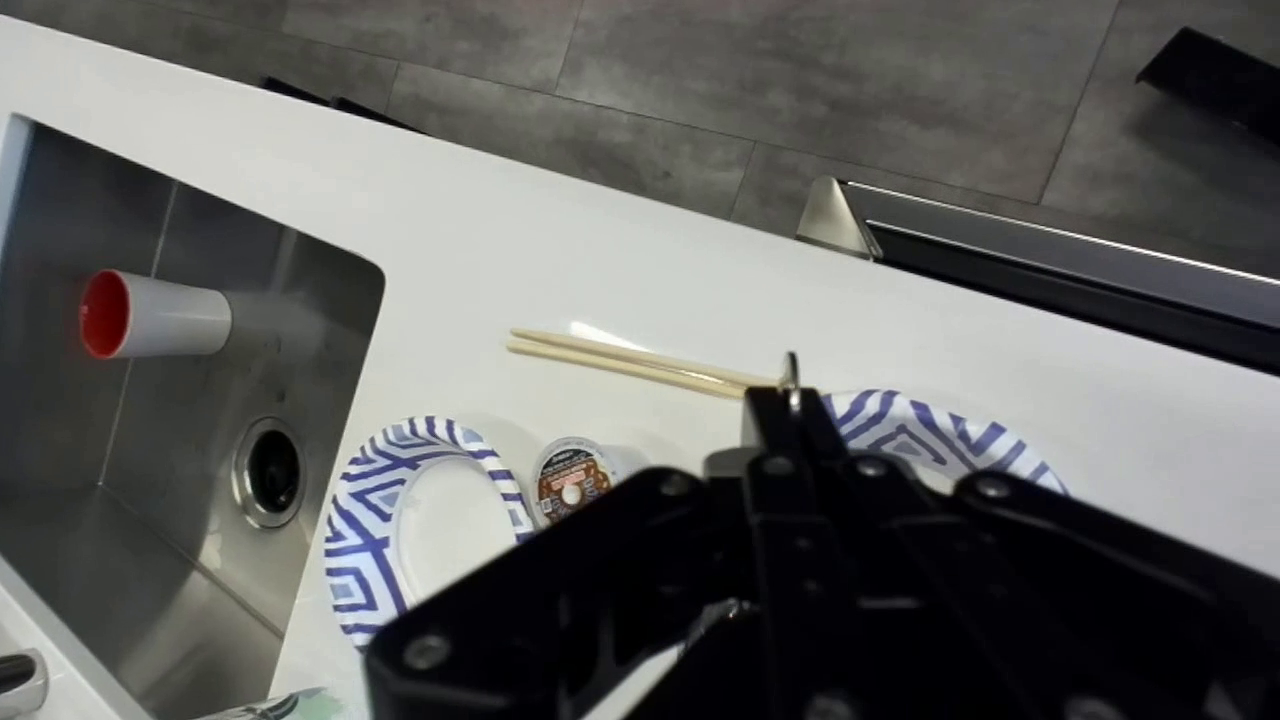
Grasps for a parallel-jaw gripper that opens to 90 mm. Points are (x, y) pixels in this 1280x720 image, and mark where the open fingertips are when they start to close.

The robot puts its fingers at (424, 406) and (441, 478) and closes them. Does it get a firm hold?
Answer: Yes

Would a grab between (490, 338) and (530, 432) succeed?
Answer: No

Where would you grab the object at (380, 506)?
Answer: [[395, 411], [428, 501]]

